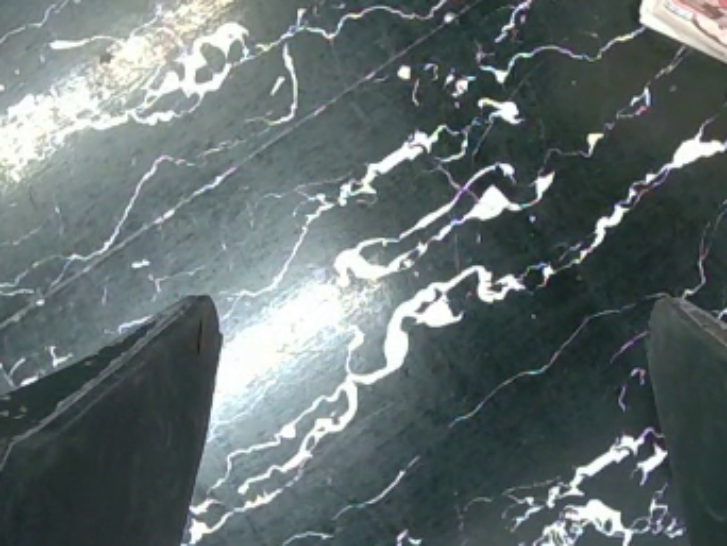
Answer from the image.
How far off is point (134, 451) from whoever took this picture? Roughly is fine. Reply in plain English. Roughly 0.11 m from the viewpoint.
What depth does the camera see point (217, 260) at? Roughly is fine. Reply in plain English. Roughly 0.44 m.
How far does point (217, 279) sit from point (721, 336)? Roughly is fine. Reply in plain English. approx 0.34 m
